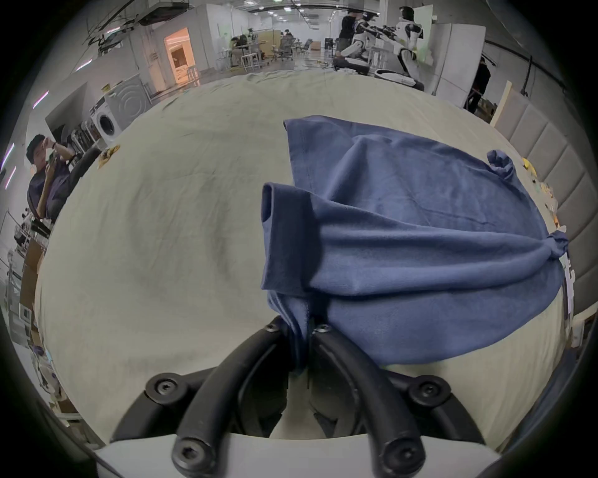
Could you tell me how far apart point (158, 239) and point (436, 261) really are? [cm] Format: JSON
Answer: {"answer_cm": 24.2}
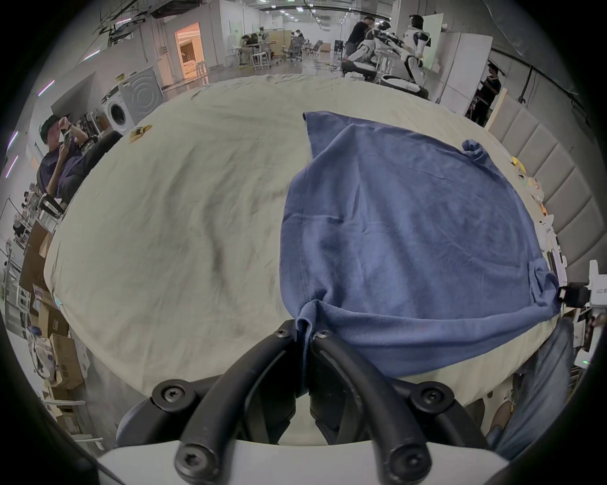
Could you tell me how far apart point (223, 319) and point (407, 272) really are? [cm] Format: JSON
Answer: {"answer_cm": 17.9}
